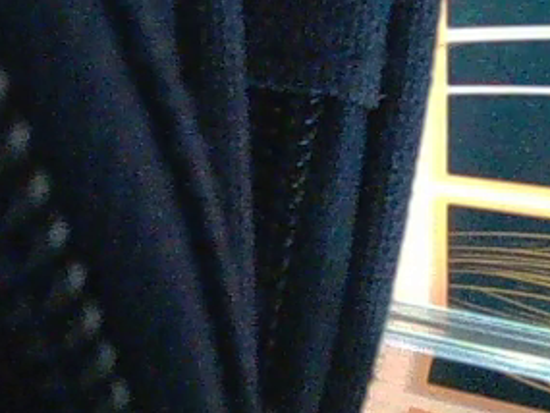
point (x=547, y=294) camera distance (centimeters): 80.4
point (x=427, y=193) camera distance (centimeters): 71.6
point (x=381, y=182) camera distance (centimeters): 6.5
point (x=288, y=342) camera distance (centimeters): 6.2
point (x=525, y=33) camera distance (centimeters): 53.4
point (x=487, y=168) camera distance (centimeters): 66.4
